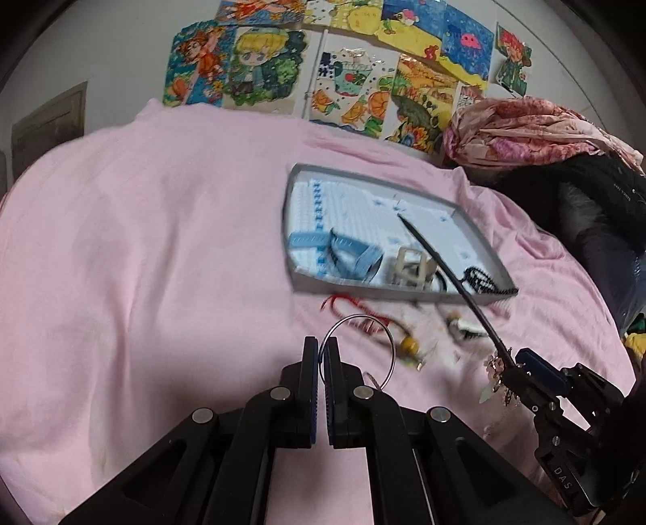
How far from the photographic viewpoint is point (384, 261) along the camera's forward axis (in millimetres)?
313

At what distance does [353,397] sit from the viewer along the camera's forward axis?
0.075 meters

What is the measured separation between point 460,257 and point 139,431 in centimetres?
45.2

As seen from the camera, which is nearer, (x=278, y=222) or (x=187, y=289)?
(x=187, y=289)

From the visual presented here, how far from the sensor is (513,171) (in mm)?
499

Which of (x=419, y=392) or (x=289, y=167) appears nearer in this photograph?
(x=419, y=392)

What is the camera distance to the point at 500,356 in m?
0.138

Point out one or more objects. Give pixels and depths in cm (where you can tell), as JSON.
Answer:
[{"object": "thin silver wire hoops", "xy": [357, 343]}, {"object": "shallow grey cardboard tray", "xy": [404, 291], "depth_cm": 25.7}, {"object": "pink bedsheet", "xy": [141, 242], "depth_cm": 14.9}]

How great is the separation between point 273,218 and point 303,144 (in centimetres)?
27.9

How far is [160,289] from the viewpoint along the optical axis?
0.150 m

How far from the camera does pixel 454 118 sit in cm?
62.5

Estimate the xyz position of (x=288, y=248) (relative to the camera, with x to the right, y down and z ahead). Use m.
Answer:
(-0.031, -0.033, 0.244)

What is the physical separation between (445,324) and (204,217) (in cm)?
28.7

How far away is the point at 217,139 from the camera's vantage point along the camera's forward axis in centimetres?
34.4

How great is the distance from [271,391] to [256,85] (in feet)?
2.995

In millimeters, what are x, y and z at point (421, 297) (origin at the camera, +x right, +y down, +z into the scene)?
(118, 18, 269)

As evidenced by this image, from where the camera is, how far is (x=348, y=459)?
0.129 m

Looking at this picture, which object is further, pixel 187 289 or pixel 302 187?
pixel 302 187
